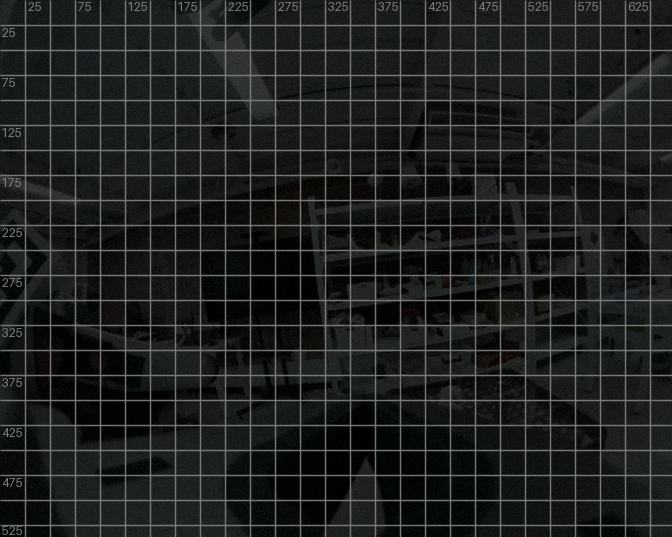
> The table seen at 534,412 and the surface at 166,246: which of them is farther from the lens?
The surface at 166,246.
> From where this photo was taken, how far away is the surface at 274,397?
2.22 m.
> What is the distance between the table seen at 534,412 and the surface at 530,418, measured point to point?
0.04 m.
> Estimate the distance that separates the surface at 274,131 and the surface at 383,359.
2.78 m.
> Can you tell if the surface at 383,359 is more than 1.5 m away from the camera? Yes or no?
Yes.
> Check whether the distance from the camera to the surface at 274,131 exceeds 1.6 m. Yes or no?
Yes.
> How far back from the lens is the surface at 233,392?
2.53 m.
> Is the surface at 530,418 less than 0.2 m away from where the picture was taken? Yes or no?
No.
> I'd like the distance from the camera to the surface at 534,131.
2.00 m.
